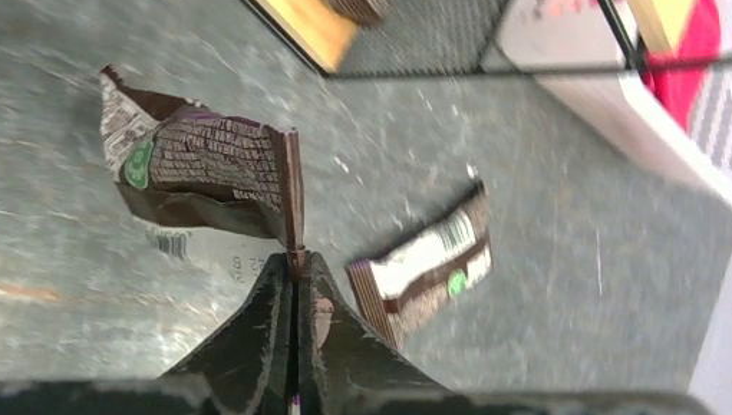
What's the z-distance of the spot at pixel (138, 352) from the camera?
Roughly 10.5 in from the viewpoint.

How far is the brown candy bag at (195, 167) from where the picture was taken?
The brown candy bag at (195, 167) sits about 6.3 in away.

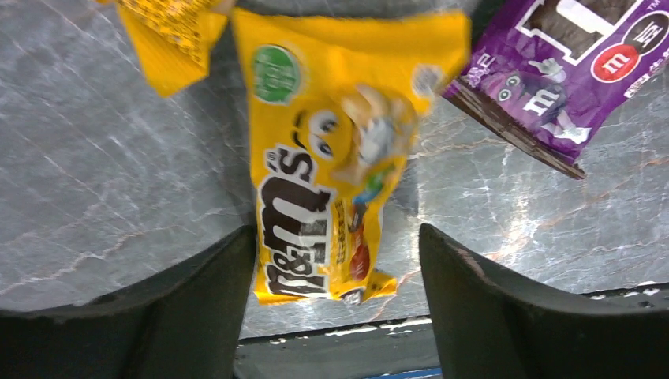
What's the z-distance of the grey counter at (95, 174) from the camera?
Roughly 5.1 in from the viewpoint.

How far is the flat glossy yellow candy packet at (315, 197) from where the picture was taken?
The flat glossy yellow candy packet at (315, 197) sits about 4.2 in away.

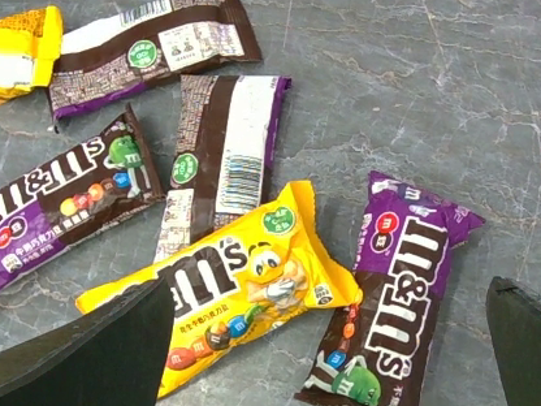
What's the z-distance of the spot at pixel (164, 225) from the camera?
Roughly 11.5 in from the viewpoint.

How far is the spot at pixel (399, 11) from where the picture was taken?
The spot at pixel (399, 11) sits about 12.9 in away.

